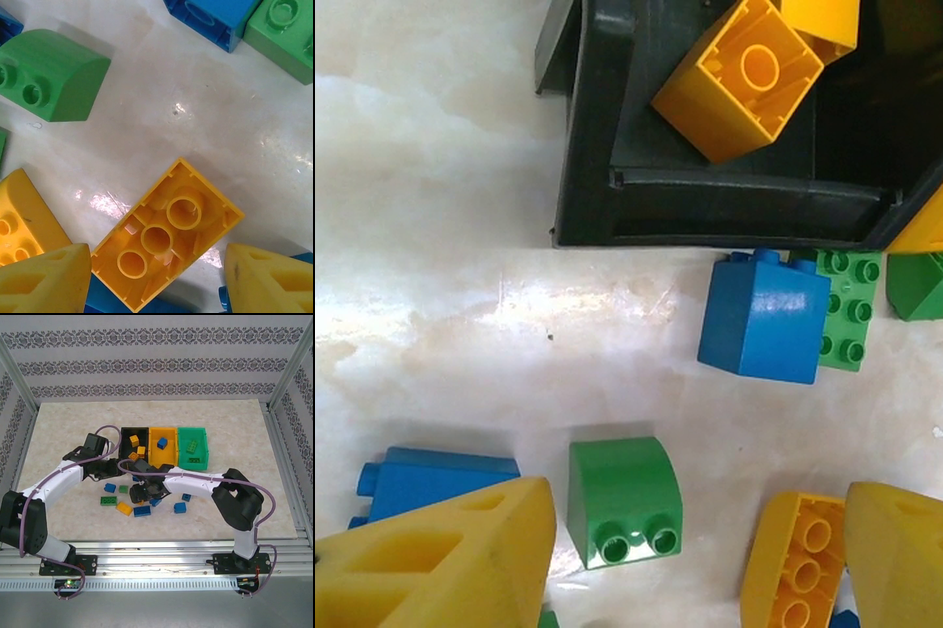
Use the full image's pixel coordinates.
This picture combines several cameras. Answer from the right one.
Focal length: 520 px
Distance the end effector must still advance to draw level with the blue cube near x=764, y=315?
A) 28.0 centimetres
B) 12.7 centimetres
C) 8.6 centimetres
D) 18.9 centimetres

C)

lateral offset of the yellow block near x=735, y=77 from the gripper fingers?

Right 1.0 centimetres.

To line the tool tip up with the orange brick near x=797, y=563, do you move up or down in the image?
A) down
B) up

A)

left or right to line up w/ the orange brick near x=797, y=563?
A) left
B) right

B)

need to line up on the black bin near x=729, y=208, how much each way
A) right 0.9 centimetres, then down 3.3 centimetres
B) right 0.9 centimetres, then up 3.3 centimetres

B)

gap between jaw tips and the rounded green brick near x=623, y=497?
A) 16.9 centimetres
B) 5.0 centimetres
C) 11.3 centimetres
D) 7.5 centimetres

D)

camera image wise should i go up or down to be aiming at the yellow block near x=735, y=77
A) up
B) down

A)

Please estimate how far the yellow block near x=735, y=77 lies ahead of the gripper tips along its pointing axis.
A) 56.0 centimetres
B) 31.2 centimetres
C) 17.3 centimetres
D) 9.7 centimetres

D)

